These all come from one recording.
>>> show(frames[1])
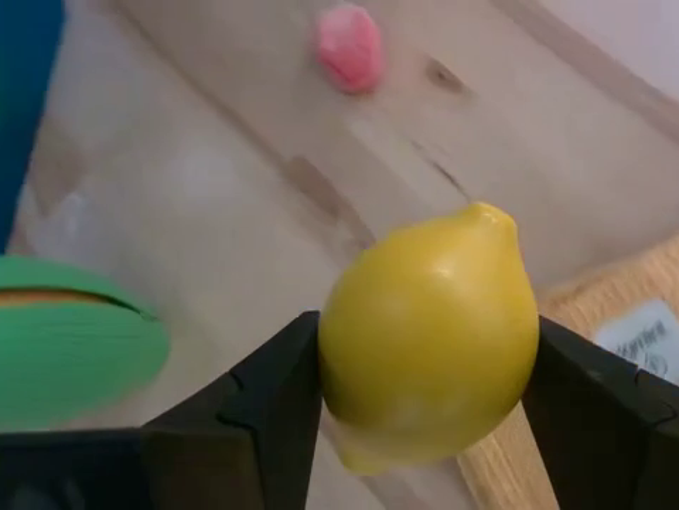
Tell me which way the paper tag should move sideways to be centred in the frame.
Left.
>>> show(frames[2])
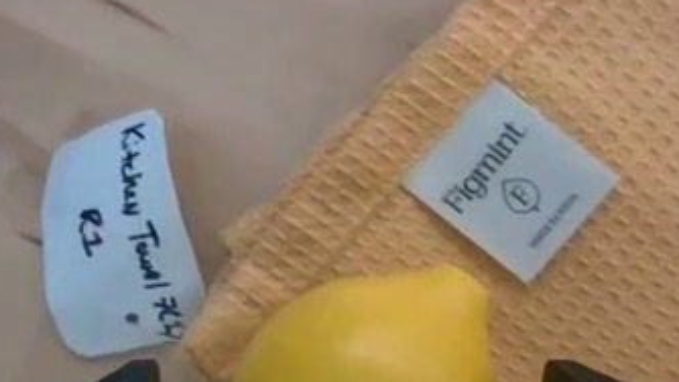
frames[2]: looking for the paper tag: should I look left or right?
Right.
